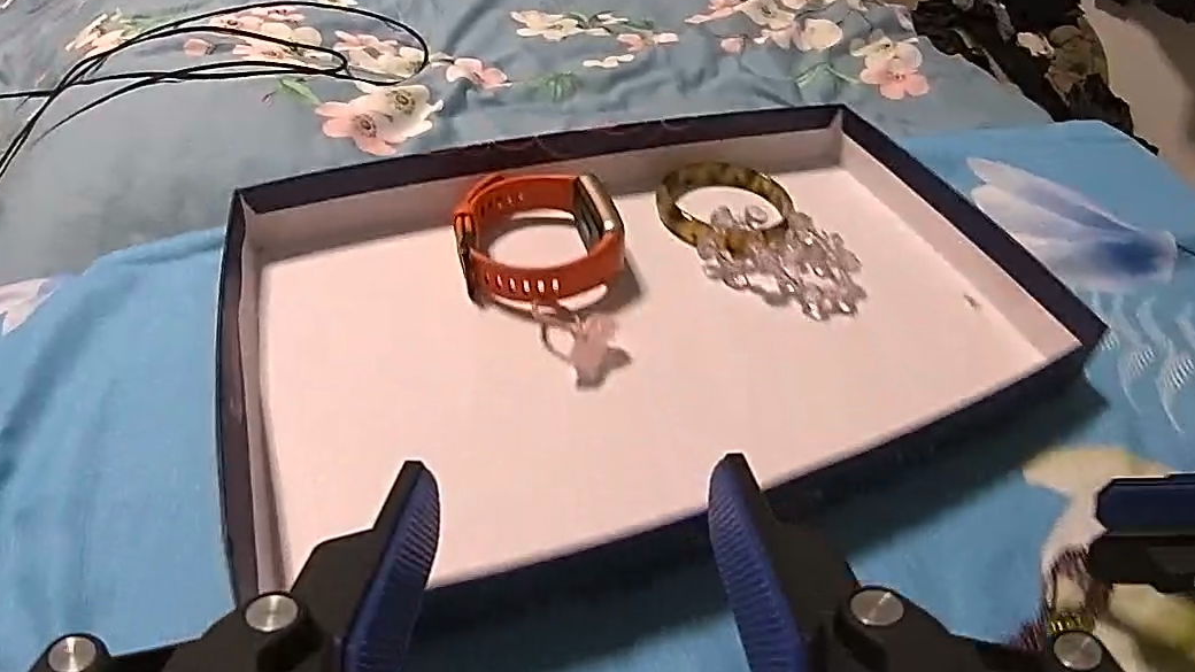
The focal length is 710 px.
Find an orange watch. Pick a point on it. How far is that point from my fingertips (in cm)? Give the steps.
Where the fingertips would meet: pixel (571, 479), depth: about 13.1 cm
Orange watch: pixel (501, 195), depth: about 29.1 cm
Ahead = object depth - fingertip depth = 29.1 - 13.1 = 16.0 cm
Right of the fingertips: about -2.9 cm
Down from the fingertips: about -7.6 cm
Total distance = sqrt(ahead^2 + right^2 + down^2) = sqrt(16.0^2 + (-2.9)^2 + (-7.6)^2) = 17.9 cm
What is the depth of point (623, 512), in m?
0.193
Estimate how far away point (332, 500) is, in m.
0.190
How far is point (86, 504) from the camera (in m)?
0.175
